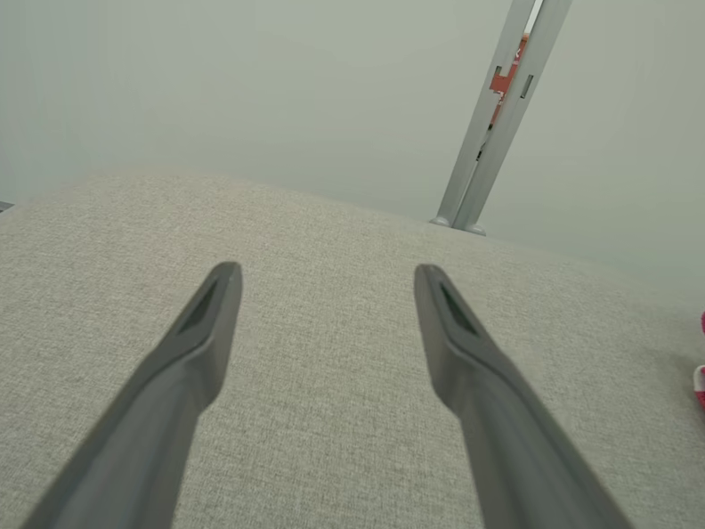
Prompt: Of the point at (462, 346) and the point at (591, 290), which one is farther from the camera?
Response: The point at (591, 290)

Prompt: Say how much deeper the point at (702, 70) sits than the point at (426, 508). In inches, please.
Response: About 17.6 inches

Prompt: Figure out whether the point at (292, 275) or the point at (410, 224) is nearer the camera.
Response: The point at (292, 275)

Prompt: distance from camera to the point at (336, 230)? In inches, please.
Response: About 15.4 inches

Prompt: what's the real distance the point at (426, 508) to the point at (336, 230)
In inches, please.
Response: About 9.6 inches

